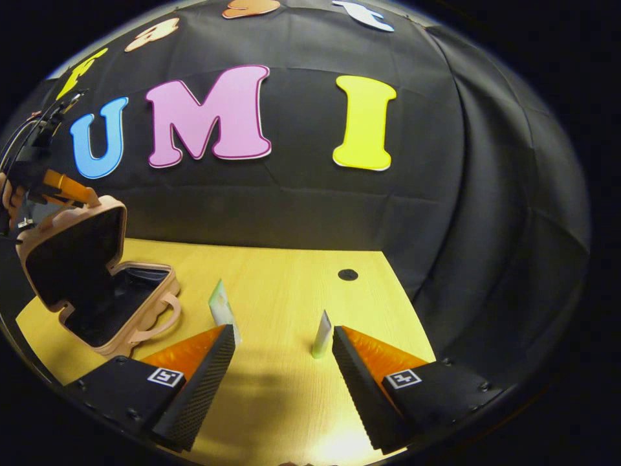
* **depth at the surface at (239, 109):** 40.2 cm
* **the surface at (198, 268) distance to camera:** 52.3 cm
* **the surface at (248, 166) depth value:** 48.8 cm
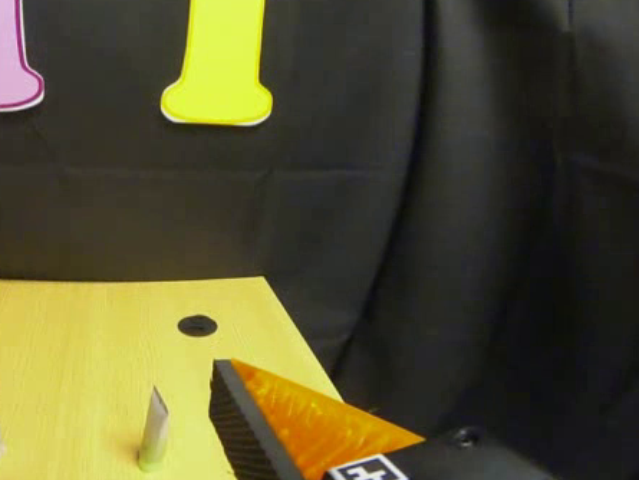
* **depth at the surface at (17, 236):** 54.5 cm
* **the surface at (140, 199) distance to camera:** 59.7 cm
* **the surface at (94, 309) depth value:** 58.4 cm
